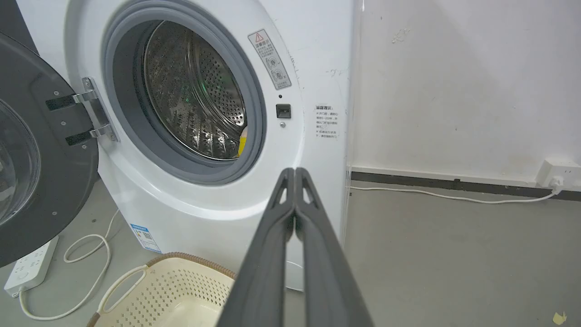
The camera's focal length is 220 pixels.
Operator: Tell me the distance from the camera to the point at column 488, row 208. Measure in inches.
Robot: Looks like 29.4 inches.
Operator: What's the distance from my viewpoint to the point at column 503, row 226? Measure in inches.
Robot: The depth is 26.8 inches.
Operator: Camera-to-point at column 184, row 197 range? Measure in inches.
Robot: Approximately 20.6 inches.
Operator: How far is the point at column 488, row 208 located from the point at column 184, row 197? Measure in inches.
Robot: Looks like 38.3 inches.
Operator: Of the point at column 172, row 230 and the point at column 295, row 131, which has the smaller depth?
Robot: The point at column 295, row 131 is nearer.
